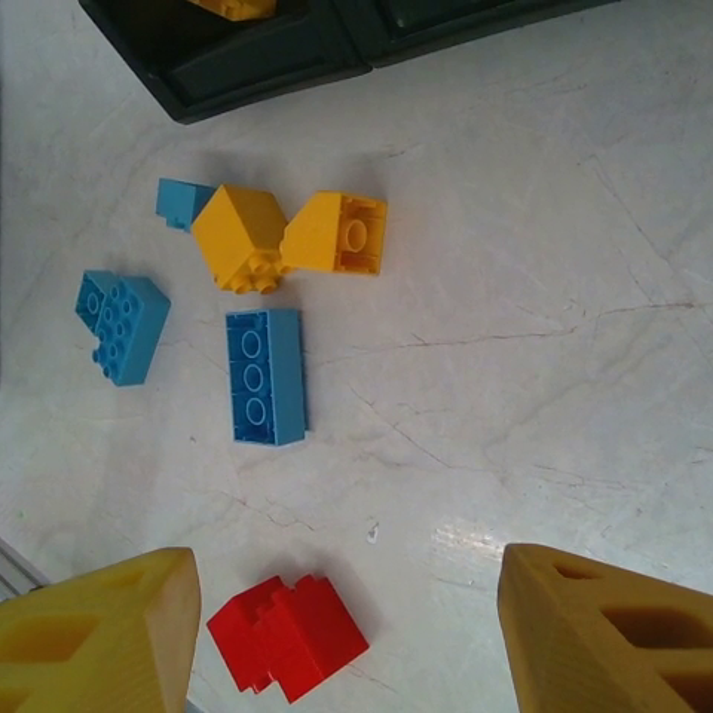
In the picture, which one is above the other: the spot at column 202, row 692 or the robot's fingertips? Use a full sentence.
The robot's fingertips appear above the spot at column 202, row 692 in the picture.
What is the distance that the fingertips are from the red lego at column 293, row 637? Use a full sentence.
The separation between the fingertips and the red lego at column 293, row 637 measures 19.2 cm.
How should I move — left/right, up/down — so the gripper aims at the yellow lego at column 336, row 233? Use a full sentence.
Before approaching the yellow lego at column 336, row 233, the arm must first move 0.3 cm left and 1.5 cm up.
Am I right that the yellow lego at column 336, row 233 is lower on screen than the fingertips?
No.
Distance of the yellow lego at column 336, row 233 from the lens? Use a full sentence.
The camera sees the yellow lego at column 336, row 233 at a depth of 22.8 cm.
